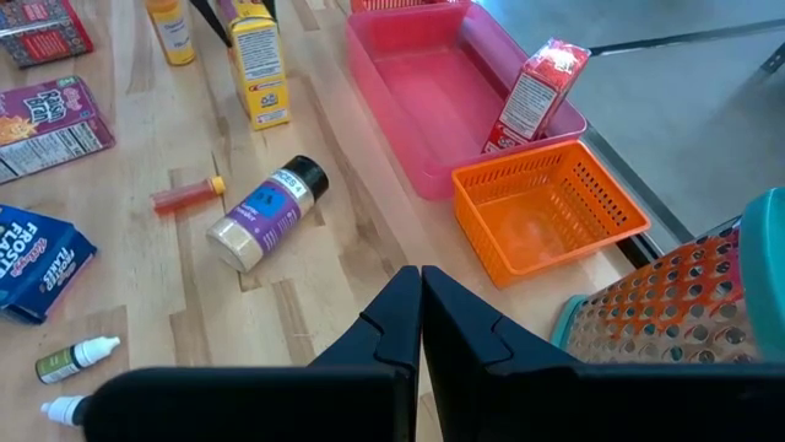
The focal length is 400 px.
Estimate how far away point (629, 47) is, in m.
2.324
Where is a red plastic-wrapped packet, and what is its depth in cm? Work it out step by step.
Position in the image: (552, 69)
Endpoints: (514, 87), (555, 112)
Size in the image = √((555 − 514)² + (112 − 87)²) = 48 px
Actual size ≈ 4.4 cm
Depth = focal length × actual size / size in the image = 400 × 4.4 / 48 = 36.7 cm
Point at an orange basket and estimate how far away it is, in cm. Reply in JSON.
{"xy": [543, 206], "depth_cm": 42.4}
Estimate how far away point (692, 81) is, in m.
2.188
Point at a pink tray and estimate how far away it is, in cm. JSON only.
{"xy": [437, 59], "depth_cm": 55.3}
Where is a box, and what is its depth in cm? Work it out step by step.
Position in the image: (53, 127)
Endpoints: (33, 86), (58, 163)
Size in the image = √((58 − 33)² + (163 − 86)²) = 81 px
Actual size ≈ 8.0 cm
Depth = focal length × actual size / size in the image = 400 × 8.0 / 81 = 39.5 cm
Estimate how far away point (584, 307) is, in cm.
33.5
